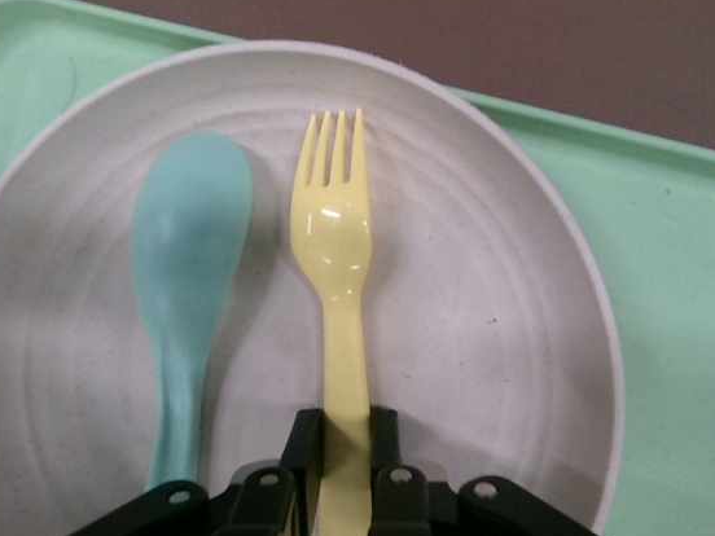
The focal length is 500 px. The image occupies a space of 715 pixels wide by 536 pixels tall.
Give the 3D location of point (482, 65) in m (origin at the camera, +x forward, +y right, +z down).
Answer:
(0.162, 0.041, -0.067)

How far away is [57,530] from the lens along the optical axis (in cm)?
16.3

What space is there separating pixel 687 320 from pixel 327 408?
115 mm

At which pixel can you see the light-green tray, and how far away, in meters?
[701, 280], 0.151 meters

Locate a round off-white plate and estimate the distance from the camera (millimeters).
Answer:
[481,332], 157 millimeters

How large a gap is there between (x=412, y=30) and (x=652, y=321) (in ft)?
0.402

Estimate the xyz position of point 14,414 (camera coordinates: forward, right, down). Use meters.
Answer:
(0.161, -0.106, 0.046)

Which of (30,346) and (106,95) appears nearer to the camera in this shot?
(106,95)

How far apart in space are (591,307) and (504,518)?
0.202 ft

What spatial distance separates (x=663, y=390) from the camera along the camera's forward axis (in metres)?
0.154

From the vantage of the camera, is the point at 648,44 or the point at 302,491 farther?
the point at 648,44

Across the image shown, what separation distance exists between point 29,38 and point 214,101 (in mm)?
80

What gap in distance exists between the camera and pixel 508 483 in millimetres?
110

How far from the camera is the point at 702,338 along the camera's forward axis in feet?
0.498

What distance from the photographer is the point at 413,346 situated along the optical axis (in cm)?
16.0

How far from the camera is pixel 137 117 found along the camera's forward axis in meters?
0.148

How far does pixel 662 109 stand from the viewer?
0.155 metres

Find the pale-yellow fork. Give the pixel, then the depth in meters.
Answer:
[332,254], 0.153 meters

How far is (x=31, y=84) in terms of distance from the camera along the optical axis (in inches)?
6.91

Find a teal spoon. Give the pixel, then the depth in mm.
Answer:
(189, 267), 143 mm
